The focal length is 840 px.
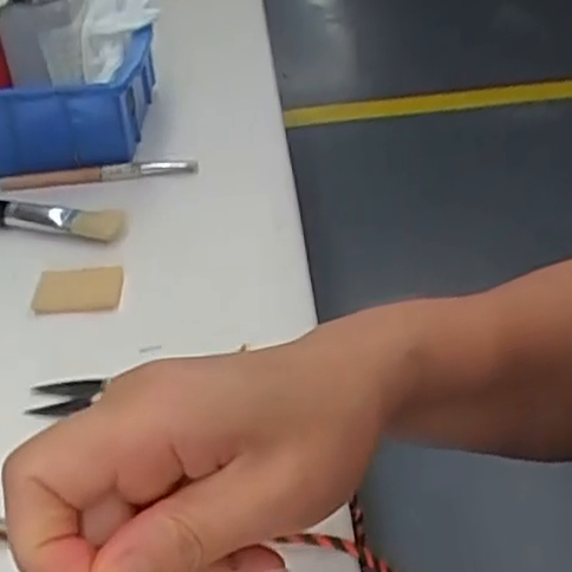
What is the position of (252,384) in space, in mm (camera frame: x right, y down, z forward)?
(-9, 26, 223)

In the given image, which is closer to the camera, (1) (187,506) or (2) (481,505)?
(1) (187,506)

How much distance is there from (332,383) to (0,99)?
369mm

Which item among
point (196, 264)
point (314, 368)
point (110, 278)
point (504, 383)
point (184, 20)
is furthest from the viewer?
point (184, 20)

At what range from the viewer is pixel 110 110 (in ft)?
1.759

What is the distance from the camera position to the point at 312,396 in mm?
233

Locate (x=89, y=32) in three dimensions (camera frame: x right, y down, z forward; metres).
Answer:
(-0.135, -0.173, 0.571)

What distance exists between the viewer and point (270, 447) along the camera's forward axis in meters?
0.220

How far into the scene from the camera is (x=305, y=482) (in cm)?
22.5

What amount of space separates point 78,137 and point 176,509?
38.7 centimetres

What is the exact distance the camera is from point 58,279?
0.455 meters

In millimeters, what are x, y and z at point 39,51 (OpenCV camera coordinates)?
(-168, -160, 568)

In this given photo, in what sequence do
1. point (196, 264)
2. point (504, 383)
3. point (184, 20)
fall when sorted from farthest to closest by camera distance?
point (184, 20) → point (196, 264) → point (504, 383)

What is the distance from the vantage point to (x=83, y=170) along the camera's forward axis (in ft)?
1.781

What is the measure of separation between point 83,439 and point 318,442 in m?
0.063

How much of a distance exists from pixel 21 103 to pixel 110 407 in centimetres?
36.0

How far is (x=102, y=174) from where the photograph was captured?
545 millimetres

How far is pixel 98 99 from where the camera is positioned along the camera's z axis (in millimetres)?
524

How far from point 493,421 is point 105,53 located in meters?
0.380

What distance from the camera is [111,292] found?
45.1cm

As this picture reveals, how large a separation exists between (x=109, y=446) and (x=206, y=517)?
0.032 m

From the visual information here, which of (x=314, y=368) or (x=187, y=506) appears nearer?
(x=187, y=506)

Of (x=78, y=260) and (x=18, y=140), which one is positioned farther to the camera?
(x=18, y=140)
